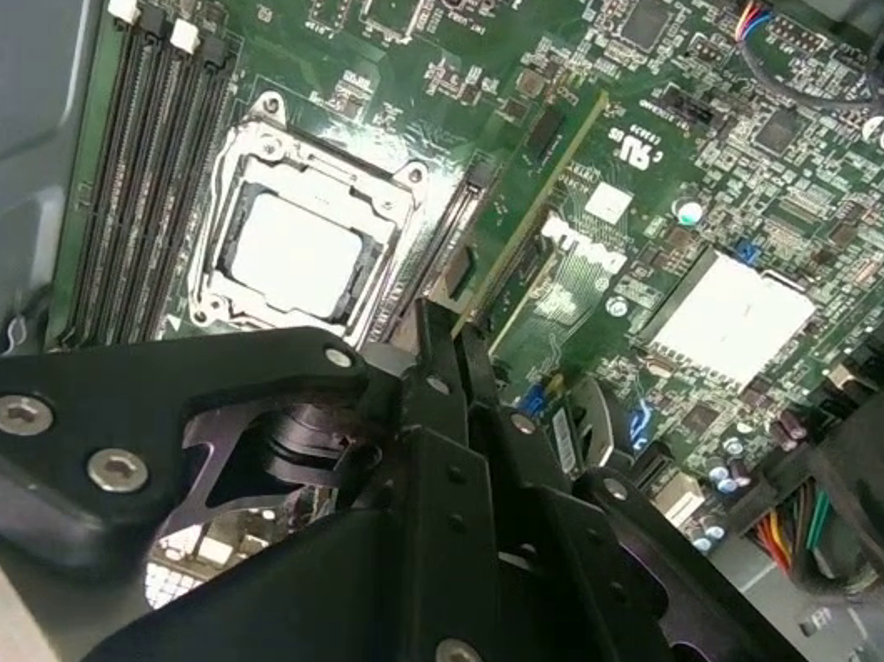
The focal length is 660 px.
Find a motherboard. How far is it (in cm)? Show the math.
Pixel: (674, 244)
Endpoints: (93, 74), (883, 318)
Size in the image = sqrt((883 - 93)^2 + (318 - 74)^2) = 827 px
Physical size: about 30.5 cm
Distance = focal length * physical size / size in the image = 660 * 30.5 / 827 = 24.3 cm
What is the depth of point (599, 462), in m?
0.215
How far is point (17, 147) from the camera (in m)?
0.212
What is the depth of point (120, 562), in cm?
6.9
